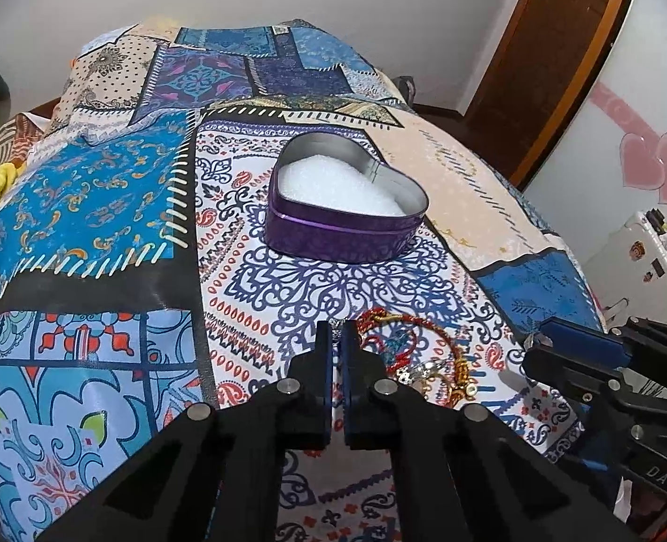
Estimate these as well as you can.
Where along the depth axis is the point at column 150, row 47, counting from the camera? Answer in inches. 13.9 inches
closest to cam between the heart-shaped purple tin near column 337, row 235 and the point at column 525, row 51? The heart-shaped purple tin near column 337, row 235
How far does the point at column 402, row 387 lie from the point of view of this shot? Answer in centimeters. 8.2 centimeters
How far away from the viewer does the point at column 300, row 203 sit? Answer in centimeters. 13.3 centimeters
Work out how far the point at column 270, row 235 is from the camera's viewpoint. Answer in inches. 5.9 inches
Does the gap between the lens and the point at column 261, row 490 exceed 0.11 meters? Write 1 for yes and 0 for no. 0
